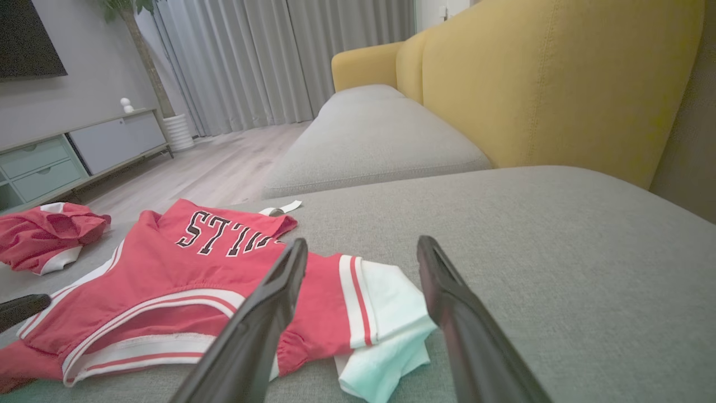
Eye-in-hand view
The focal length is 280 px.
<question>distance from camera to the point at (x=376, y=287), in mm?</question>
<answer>197</answer>
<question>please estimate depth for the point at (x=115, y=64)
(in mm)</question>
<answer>2474</answer>
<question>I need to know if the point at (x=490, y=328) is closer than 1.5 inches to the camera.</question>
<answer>no</answer>
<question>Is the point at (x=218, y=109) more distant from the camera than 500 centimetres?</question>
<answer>no</answer>
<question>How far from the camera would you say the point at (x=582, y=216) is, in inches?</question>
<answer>11.5</answer>
